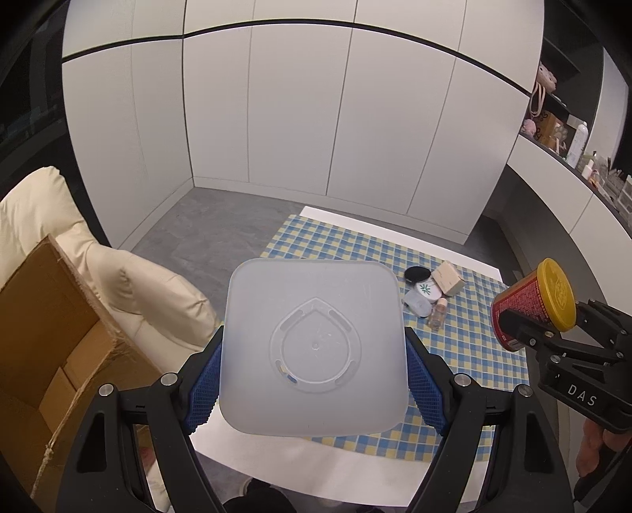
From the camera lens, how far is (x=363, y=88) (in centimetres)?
85.6

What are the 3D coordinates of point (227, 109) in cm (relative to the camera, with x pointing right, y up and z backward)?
(-46.1, 83.9, -103.5)

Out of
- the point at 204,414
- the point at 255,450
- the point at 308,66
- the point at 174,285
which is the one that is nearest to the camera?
the point at 204,414

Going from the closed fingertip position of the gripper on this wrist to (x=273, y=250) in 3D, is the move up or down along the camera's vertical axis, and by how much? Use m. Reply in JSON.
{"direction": "up", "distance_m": 0.066}

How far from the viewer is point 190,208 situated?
4.196ft

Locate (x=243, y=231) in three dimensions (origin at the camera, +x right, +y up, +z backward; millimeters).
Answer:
(-358, 181, -1184)

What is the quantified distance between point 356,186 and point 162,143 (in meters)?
1.106

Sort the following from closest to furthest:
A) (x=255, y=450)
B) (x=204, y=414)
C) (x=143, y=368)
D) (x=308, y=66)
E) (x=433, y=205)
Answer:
(x=204, y=414) → (x=143, y=368) → (x=255, y=450) → (x=308, y=66) → (x=433, y=205)

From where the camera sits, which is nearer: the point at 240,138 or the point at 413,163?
the point at 413,163

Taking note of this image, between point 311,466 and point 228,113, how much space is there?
1.425 metres

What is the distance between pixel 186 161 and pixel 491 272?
5.334ft

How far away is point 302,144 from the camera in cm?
112.8

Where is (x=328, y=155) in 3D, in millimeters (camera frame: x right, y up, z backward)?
(73, 571, -1147)

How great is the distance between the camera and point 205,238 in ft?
3.686

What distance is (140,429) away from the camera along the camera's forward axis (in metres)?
0.173

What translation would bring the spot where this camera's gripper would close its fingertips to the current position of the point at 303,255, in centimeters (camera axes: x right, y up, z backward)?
(-2.1, 5.7, -33.4)

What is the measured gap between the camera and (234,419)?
0.269 feet

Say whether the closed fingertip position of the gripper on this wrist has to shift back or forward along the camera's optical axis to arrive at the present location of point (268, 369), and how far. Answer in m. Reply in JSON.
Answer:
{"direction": "back", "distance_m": 0.041}

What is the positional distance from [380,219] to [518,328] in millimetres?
1299

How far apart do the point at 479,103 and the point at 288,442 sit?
135.1 cm

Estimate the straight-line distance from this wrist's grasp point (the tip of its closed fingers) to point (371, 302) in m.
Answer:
0.041

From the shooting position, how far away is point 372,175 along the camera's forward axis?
117.2 cm

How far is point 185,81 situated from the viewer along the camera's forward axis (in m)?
0.908

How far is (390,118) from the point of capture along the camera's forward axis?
0.931 m

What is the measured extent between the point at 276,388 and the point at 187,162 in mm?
1604

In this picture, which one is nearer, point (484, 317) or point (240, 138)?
point (484, 317)

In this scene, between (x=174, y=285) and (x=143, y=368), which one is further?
(x=174, y=285)
